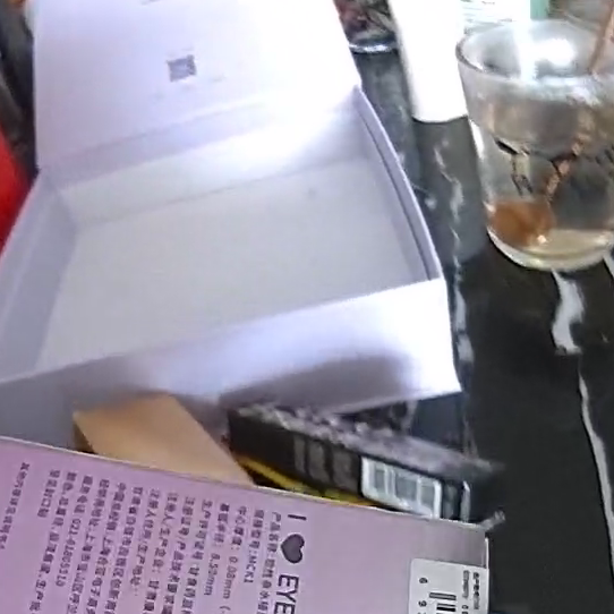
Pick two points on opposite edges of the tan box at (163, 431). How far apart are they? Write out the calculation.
Real size ≈ 6.3 cm
Endpoints: (75, 414), (227, 445)
Size in pixels = √((227 - 75)² + (445 - 414)²) = 155 px
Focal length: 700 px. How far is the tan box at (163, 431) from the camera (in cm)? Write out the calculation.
Distance = focal length × real size / size in pixels = 700 × 6.3 / 155 = 28.5 cm
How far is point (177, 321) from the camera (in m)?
0.38
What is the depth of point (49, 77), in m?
0.46
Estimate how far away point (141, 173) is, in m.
0.45
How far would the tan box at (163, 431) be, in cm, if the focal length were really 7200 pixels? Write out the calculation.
Distance = focal length × real size / size in pixels = 7200 × 6.3 / 155 = 292.6 cm
